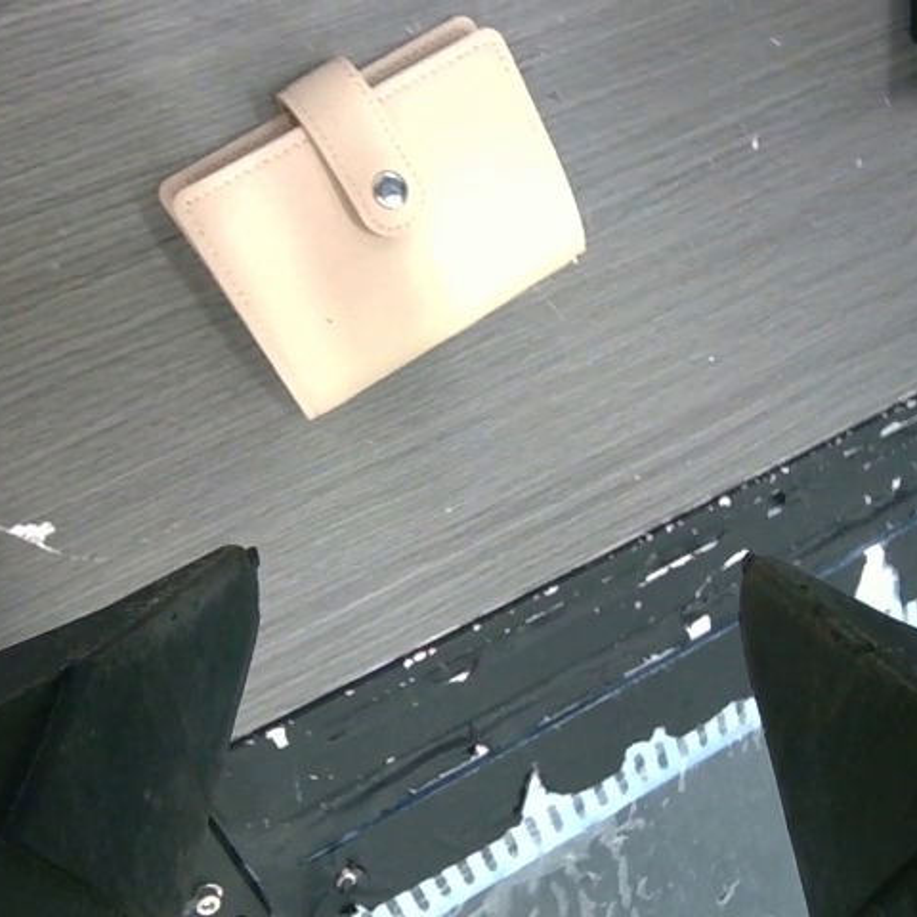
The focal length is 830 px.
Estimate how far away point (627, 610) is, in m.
0.340
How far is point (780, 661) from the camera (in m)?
0.126
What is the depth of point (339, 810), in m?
0.317
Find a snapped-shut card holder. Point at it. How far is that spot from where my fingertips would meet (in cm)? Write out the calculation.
Where the fingertips would meet: at (495, 563), depth ≈ 14.9 cm
Snapped-shut card holder: at (377, 214), depth ≈ 22.6 cm
Ahead = object depth - fingertip depth = 22.6 - 14.9 = 7.7 cm
Right of the fingertips ≈ -3.4 cm
Down from the fingertips ≈ -8.6 cm
Straight-line distance = sqrt(ahead^2 + right^2 + down^2) = sqrt(7.7^2 + (-3.4)^2 + (-8.6)^2) = 12.0 cm
